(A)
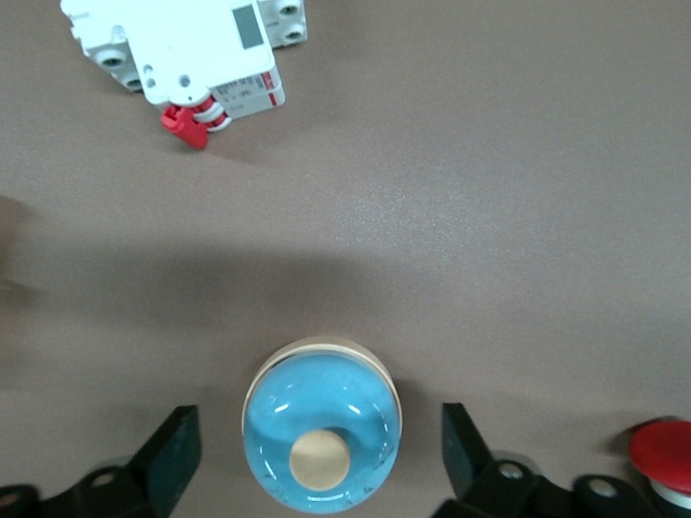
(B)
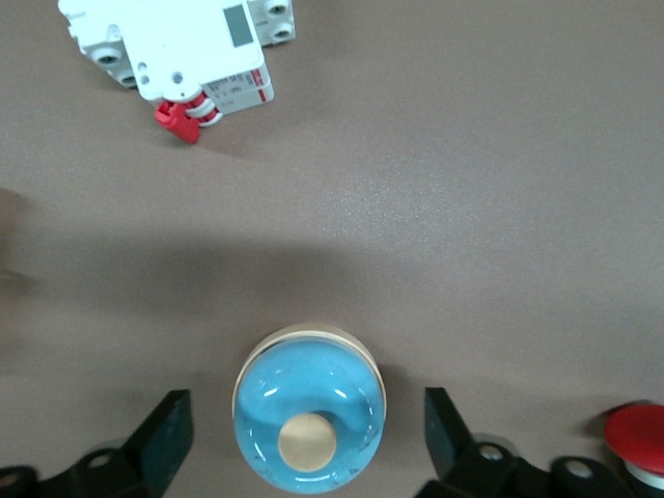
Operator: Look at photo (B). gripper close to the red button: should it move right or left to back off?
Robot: Left
